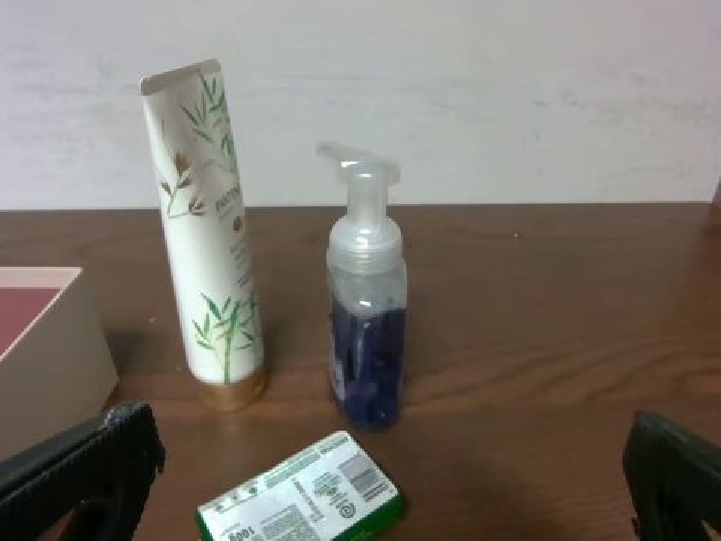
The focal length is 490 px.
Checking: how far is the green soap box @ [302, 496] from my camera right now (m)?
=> ~0.24 meters
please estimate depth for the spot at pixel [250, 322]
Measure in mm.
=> ~306 millimeters
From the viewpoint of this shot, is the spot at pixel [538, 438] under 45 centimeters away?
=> yep
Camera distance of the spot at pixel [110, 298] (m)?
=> ~0.44 meters
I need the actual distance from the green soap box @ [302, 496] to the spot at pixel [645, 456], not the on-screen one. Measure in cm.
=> ~19 centimeters
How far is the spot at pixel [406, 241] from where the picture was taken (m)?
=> ~0.54 meters
